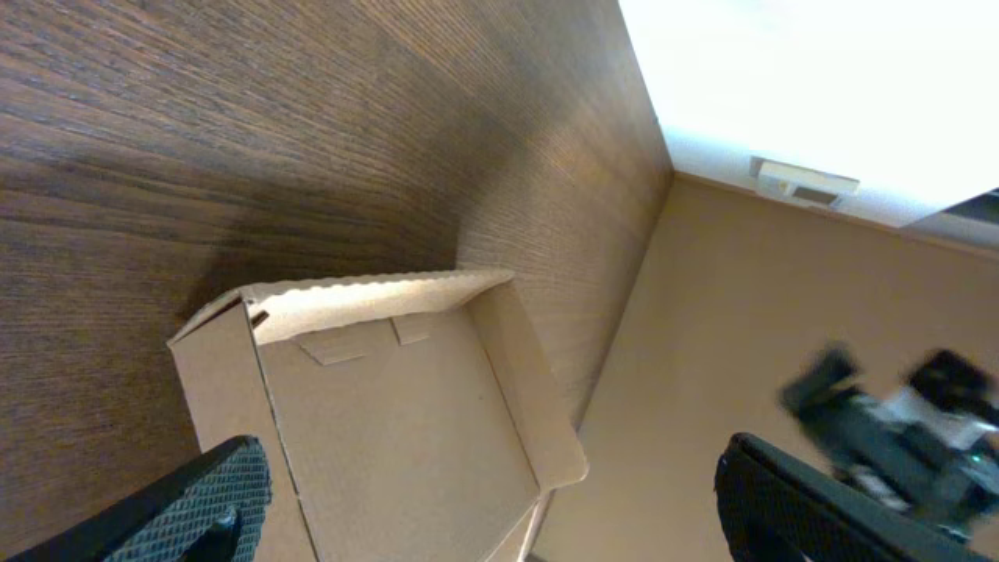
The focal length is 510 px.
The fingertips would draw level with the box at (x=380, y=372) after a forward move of 12.5 cm.
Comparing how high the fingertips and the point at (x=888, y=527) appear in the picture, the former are higher.
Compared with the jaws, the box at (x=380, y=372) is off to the left.
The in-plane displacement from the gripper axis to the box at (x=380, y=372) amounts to 5.6 cm left and 7.1 cm down.
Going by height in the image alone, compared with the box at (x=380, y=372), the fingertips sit lower.
